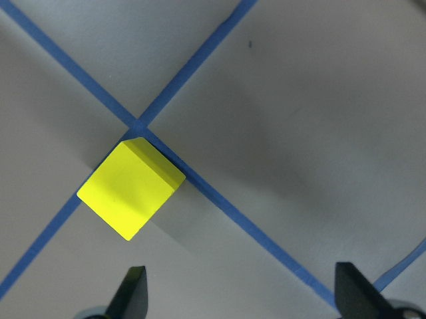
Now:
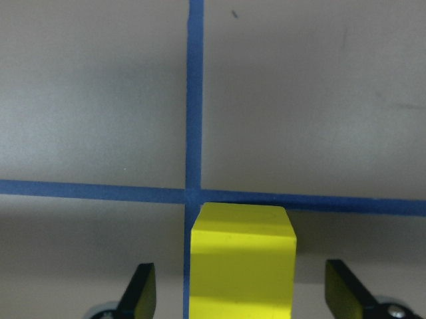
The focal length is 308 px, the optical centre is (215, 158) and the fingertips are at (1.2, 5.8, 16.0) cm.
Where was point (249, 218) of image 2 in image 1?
[159, 163]
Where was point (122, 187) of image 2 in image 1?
[99, 85]
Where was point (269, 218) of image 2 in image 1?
[170, 173]
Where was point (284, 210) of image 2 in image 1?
[184, 177]
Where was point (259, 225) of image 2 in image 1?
[161, 170]
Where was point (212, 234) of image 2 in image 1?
[131, 152]
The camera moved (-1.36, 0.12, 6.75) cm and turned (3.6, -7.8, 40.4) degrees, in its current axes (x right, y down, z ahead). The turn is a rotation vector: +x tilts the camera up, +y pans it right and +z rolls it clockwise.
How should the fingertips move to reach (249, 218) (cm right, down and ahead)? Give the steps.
Match in image 1: (159, 163)
Lens distortion: small
With the camera's turn undone = (159, 163) rotated by (-3.6, 7.8, -40.4) degrees = (221, 201)
Disparity in x = 221 - 249 = -28 px
Pixels from centre = 221 - 215 = 6 px
Depth = (focal length * move right - pixels from centre * move ahead) / disparity = (308 * (-1.36) - 6 * 6.75) / (-28) = (-418.88 - 40.5) / (-28) = -459.38 / (-28) = 16.4 cm
Right of the camera = (x - centre x) * depth / focal length = (249 - 215) * 16.4 / 308 = 1.8 cm
Down from the camera = (y - centre y) * depth / focal length = (218 - 158) * 16.4 / 308 = 3.2 cm
Offset = (right, down, depth) - fingertips = (1.8, 3.2, 16.4) - (1.2, 5.8, 16.0) = (0.6, -2.6, 0.4) cm
Would the fingertips close on that exact spot? no
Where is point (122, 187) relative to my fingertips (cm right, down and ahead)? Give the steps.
Match in image 1: (99, 85)
Lens distortion: small
With the camera's turn undone = (99, 85) rotated by (-3.6, 7.8, -40.4) degrees = (130, 180)
Disparity in x = 130 - 122 = 8 px, too small to triangulate
Depth by eye ~ 20.0 cm
Right of the camera = (x - centre x) * depth / focal length = (122 - 215) * 20.0 / 308 = -6.0 cm
Down from the camera = (y - centre y) * depth / focal length = (187 - 158) * 20.0 / 308 = 1.9 cm
Offset = (right, down, depth) - fingertips = (-6.0, 1.9, 20.0) - (1.2, 5.8, 16.0) = (-7.2, -3.9, 4.0) cm
Would the fingertips close on that exact spot? no
